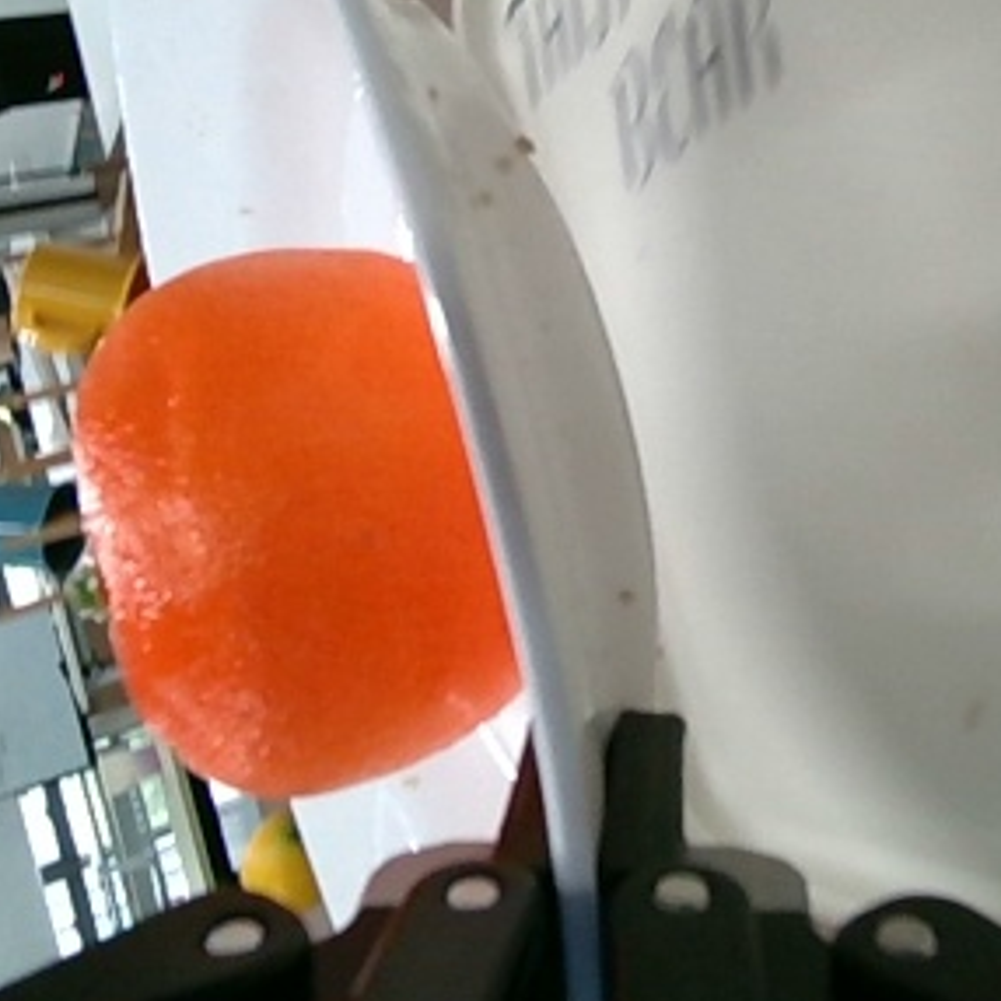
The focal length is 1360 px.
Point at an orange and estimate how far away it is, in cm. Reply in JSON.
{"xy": [281, 498], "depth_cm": 19.0}
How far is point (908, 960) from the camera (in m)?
0.107
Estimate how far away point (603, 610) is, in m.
0.154
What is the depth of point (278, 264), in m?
0.218
